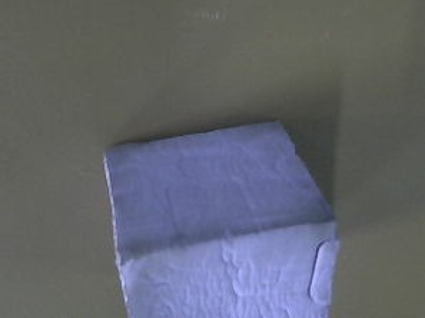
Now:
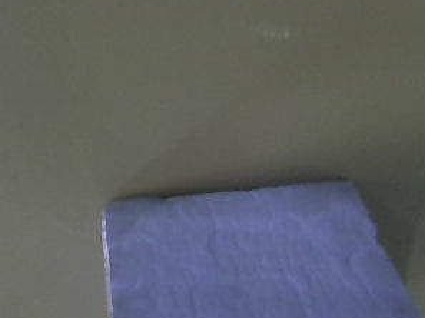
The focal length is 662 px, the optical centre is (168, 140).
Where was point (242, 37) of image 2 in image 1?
[189, 19]
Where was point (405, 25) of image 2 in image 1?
[298, 3]
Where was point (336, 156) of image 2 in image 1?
[267, 103]
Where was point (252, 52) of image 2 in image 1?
[197, 29]
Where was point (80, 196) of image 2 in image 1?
[88, 145]
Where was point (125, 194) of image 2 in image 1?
[119, 141]
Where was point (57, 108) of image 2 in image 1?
[68, 78]
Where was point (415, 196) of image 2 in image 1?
[329, 131]
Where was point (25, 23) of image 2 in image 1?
[43, 19]
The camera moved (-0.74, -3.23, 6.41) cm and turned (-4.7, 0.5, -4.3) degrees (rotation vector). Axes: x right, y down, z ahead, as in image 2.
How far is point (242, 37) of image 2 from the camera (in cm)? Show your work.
Same point in image 1: (189, 19)
Lens distortion: small
Corrected for the turn = (189, 19) rotated by (4.7, -0.5, 4.3) degrees = (195, -36)
Disparity in y = -36 - 37 = -73 px
Pixels from centre = -36 - 140 = -176 px
Depth = (focal length * move down - pixels from centre * move ahead) / disparity = (662 * (-3.23) - (-176) * 6.41) / (-73) = (-2138.26 - (-1128.16)) / (-73) = -1010.1 / (-73) = 13.8 cm
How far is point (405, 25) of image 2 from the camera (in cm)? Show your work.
Same point in image 1: (298, 3)
Lens distortion: small
Corrected for the turn = (298, 3) rotated by (4.7, -0.5, 4.3) degrees = (307, -44)
Disparity in x = 307 - 405 = -98 px
Pixels from centre = 307 - 168 = 139 px
Depth = (focal length * move right - pixels from centre * move ahead) / disparity = (662 * (-0.74) - 139 * 6.41) / (-98) = (-489.88 - 890.99) / (-98) = -1380.87 / (-98) = 14.1 cm
